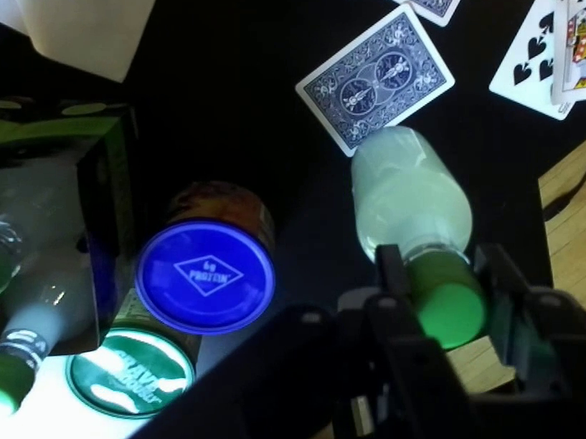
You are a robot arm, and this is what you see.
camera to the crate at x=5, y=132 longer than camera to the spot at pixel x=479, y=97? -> No.
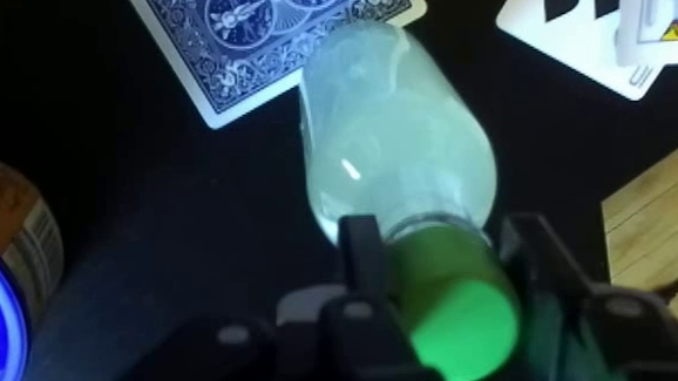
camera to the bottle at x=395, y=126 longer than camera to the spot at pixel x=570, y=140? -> No.
